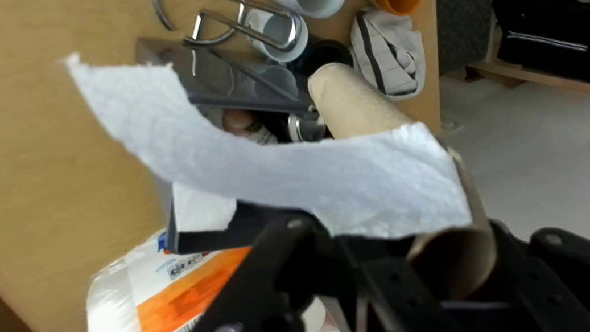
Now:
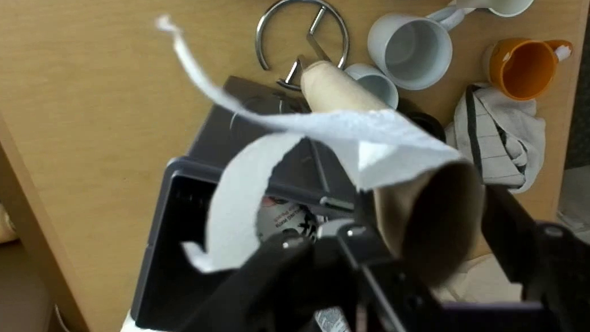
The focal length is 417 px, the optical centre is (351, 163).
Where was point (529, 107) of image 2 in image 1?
[406, 22]
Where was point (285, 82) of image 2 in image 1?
[193, 39]
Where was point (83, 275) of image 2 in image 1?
[22, 285]
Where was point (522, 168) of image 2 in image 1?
[413, 75]
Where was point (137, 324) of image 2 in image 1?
[180, 247]
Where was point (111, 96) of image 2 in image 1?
[7, 82]
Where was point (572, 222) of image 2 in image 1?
[445, 124]
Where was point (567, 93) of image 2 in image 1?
[430, 6]
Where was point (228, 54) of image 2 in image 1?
[129, 15]
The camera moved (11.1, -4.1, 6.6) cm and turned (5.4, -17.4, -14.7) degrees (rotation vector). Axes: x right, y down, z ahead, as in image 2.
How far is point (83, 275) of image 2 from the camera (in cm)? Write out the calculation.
Match in image 1: (22, 285)
Lens distortion: small
With the camera's turn undone = (22, 285) rotated by (-5.4, 17.4, 14.7) degrees = (166, 243)
Parallax in x = 166 - 83 = 83 px
Pixels from centre = 166 - 351 = -185 px
Depth = (focal length * move right - pixels from centre * move ahead) / parallax = (417 * 11.1 - (-185) * 6.6) / 83 = (4628.7 - (-1221)) / 83 = 5849.7 / 83 = 70.5 cm
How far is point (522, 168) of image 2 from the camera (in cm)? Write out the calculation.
Match in image 1: (413, 75)
Lens distortion: small
With the camera's turn undone = (413, 75) rotated by (-5.4, 17.4, 14.7) degrees = (568, 146)
Parallax in x = 568 - 522 = 46 px
Pixels from centre = 568 - 351 = 217 px
Depth = (focal length * move right - pixels from centre * move ahead) / parallax = (417 * 11.1 - 217 * 6.6) / 46 = (4628.7 - 1432.2) / 46 = 3196.5 / 46 = 69.5 cm
